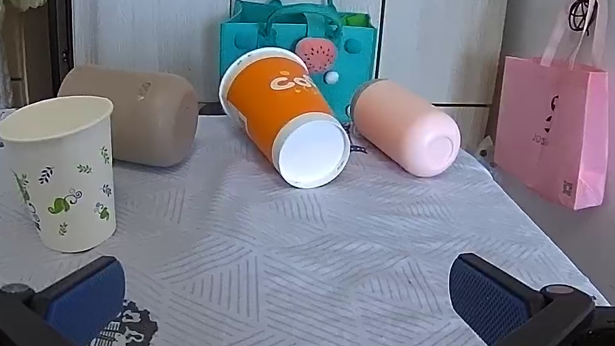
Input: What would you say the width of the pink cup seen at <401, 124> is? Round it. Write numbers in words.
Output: two inches
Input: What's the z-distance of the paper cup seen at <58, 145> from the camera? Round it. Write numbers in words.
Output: ten inches
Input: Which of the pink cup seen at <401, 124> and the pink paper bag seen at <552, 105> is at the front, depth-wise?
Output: the pink cup
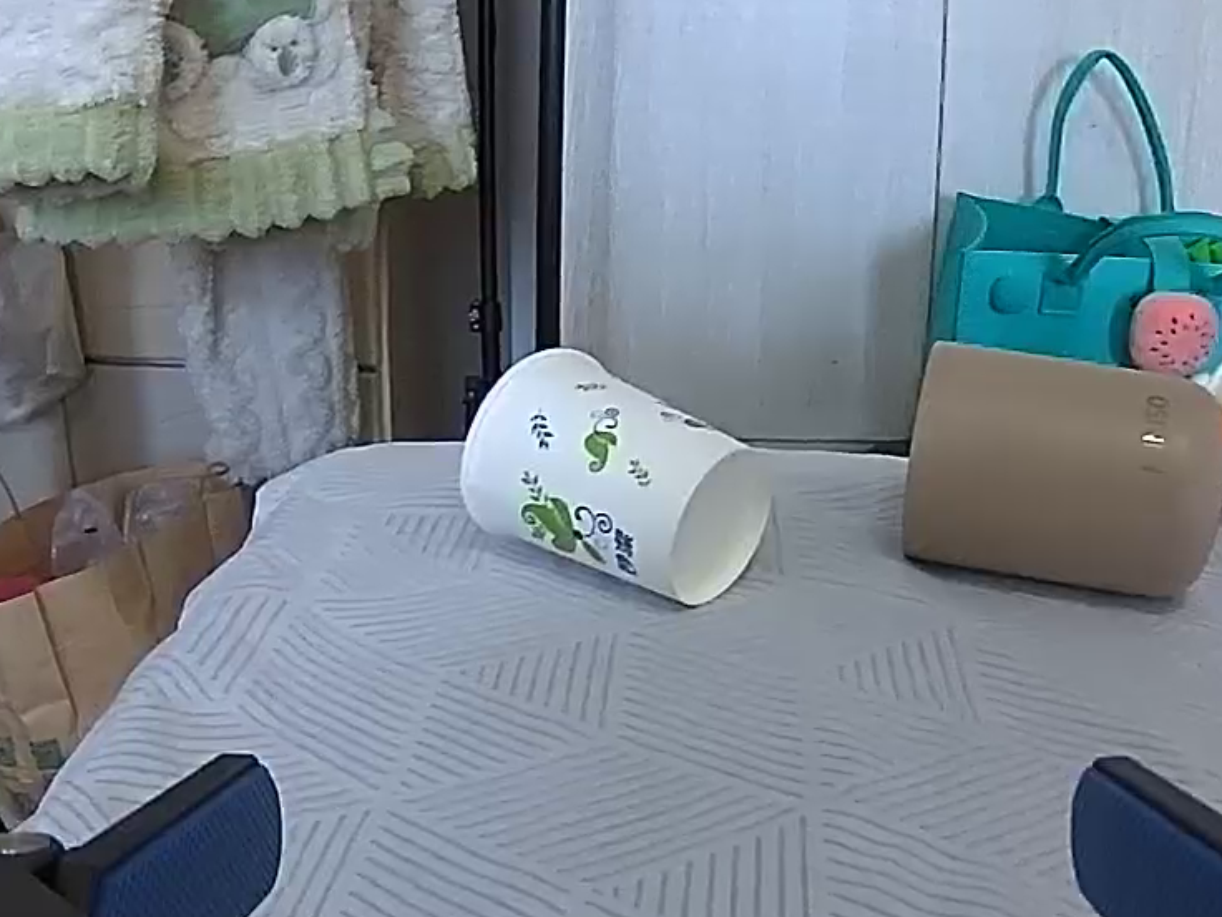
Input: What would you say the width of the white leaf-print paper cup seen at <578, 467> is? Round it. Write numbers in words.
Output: two inches
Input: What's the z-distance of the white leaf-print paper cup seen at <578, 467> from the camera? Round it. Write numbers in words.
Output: fifteen inches
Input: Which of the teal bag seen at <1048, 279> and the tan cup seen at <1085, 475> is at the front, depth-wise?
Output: the tan cup
